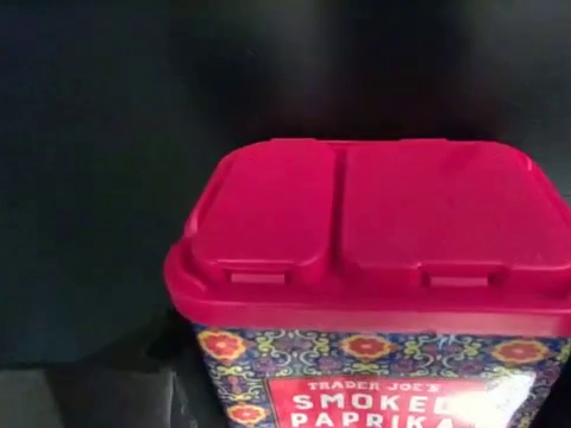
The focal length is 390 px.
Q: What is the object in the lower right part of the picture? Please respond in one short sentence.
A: It is a container of Trader Joe's smoked paprika with a red plastic lid.
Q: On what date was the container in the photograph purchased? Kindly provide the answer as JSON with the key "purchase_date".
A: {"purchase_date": "cannot be determined from the photograph"}
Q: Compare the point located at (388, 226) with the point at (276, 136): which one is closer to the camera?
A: point located at (388, 226)
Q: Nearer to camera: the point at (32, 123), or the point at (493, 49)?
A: point at (493, 49)
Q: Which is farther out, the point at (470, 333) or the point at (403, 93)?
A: point at (403, 93)
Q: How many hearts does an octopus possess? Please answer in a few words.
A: Three hearts.
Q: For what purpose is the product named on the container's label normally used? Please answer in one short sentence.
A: It is normally used as a spice to season and colour food.
